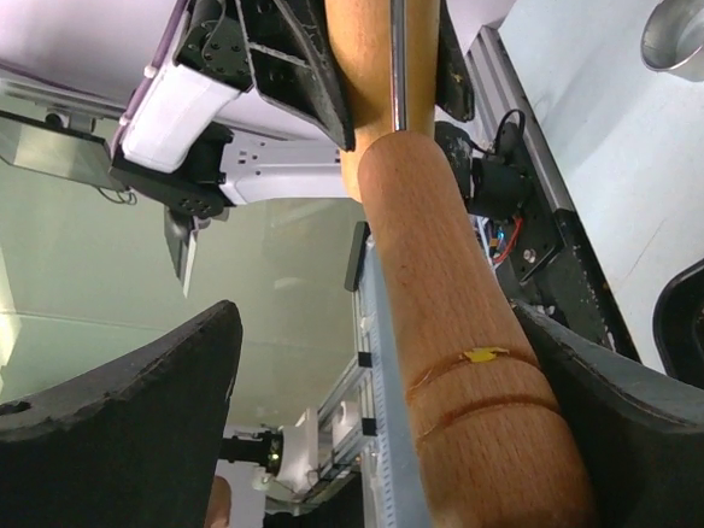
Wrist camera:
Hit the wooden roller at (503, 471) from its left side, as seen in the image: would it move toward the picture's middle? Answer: No.
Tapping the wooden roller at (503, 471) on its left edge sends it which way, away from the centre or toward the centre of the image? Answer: Away from the centre.
